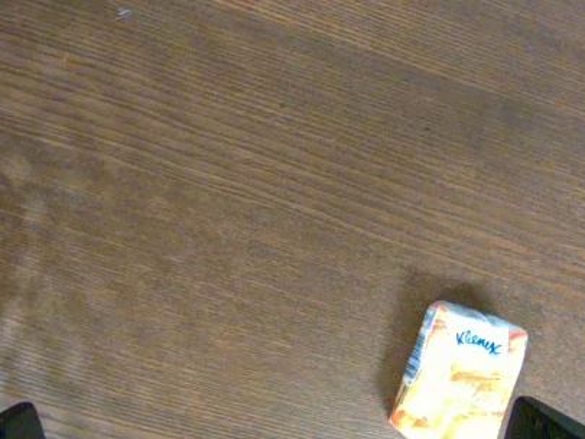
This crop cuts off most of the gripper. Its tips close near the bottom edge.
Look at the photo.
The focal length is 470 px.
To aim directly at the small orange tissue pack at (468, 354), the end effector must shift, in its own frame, down.
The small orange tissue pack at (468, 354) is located 0.186 m from the end effector's fingertips.
